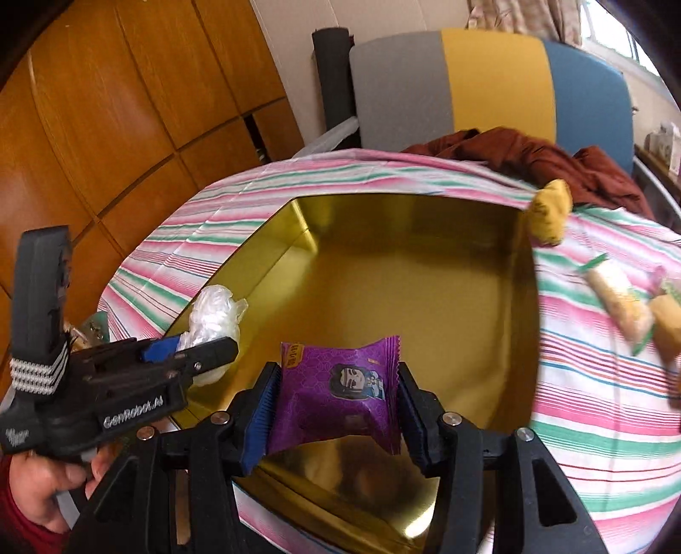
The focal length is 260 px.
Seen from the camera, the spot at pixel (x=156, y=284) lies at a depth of 39.5 cm.
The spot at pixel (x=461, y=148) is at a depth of 38.1 cm.
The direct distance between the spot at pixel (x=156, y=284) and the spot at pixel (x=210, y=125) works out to 80.4 cm.
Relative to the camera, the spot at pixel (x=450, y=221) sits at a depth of 24.1 cm.
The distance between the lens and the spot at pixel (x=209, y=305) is 17.4 cm.
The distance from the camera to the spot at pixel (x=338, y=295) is 25.0 cm.
